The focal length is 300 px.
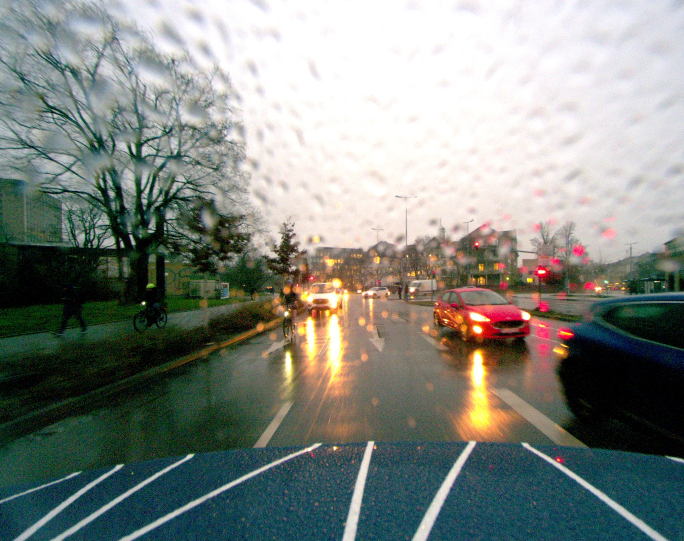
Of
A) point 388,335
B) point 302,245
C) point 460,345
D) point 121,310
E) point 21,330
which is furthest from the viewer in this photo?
point 302,245

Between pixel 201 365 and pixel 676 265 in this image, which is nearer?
pixel 201 365

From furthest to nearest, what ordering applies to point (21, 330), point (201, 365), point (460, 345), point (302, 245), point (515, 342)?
point (302, 245)
point (21, 330)
point (460, 345)
point (201, 365)
point (515, 342)

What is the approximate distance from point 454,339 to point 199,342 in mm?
7230

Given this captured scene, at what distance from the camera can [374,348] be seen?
8111 millimetres

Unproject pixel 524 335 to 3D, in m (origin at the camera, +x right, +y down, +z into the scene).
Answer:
(4.53, 1.59, 6.92)

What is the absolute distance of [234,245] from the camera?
10979mm

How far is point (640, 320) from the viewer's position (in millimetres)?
2483

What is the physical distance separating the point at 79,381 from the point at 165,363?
1944 mm

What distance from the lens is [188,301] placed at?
96.2 ft

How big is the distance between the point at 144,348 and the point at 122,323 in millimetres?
9219

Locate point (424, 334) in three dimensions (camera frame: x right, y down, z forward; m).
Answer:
(2.89, 2.19, 10.04)

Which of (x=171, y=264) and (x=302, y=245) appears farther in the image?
(x=171, y=264)

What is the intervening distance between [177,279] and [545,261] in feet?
182

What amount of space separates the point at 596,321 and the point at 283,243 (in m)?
20.0

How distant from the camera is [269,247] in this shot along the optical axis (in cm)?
2197

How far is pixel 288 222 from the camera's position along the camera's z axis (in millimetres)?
22116

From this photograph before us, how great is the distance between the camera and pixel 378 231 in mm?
56811

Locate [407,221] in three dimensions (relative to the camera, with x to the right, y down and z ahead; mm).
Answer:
(8058, -5803, 35699)

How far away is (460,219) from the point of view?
619 centimetres

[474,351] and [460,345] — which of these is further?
[460,345]

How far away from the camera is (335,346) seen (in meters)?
8.82

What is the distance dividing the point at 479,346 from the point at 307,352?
4658mm
